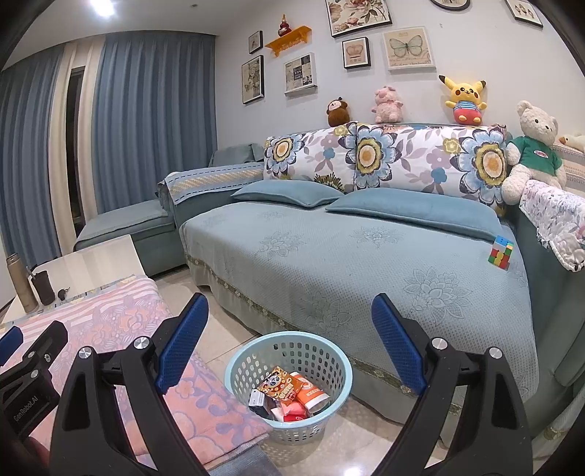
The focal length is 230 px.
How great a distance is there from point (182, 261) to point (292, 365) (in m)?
1.17

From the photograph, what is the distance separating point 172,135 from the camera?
80.52 inches

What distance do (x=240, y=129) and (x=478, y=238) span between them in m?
2.20

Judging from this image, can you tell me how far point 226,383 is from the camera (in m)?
0.38

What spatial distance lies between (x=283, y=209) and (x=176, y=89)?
7.266ft

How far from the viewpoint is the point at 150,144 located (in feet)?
6.21

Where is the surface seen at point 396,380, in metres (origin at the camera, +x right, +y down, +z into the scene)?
(0.242, 0.328, 0.404)

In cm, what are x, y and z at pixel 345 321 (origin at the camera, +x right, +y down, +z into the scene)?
(12.1, 18.8, 47.7)

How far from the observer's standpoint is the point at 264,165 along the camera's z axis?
1.47 m

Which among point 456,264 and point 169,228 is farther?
point 169,228

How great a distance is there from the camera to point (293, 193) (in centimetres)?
102.3

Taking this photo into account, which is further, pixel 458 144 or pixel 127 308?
pixel 458 144

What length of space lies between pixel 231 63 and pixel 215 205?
184.2 centimetres

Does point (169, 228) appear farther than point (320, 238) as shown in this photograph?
Yes

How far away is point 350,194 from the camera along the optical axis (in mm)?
893

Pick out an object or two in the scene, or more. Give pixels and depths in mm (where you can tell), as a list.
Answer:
- light blue perforated basket (293, 381): 483 mm
- teal sofa (366, 256): 534 mm
- colourful cube (501, 253)

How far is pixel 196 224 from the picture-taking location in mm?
1022

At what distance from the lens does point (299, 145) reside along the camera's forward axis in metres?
1.21
